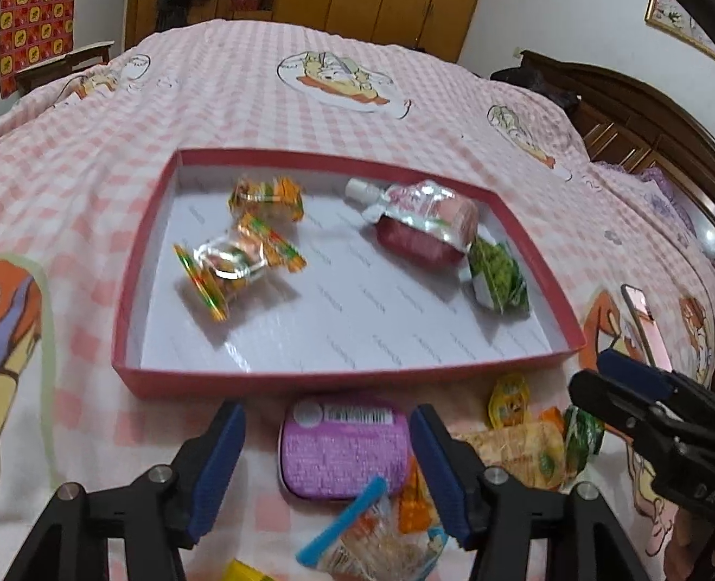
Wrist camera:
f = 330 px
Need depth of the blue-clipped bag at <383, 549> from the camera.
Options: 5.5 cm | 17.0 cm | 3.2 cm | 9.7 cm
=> 9.7 cm
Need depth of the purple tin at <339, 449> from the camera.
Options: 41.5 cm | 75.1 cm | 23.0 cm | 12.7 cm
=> 12.7 cm
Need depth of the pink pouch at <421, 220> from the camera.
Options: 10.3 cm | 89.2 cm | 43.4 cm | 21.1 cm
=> 21.1 cm
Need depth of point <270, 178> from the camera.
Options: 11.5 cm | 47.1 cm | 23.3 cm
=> 23.3 cm
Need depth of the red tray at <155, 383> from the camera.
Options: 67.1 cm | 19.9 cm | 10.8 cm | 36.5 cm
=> 10.8 cm
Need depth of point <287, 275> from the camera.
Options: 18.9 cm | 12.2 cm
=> 18.9 cm
